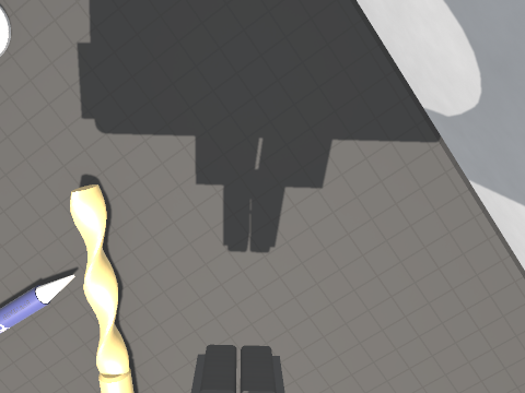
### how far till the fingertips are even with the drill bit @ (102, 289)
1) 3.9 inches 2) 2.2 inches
2

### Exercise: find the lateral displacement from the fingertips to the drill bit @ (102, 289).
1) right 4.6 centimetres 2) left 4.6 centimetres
2

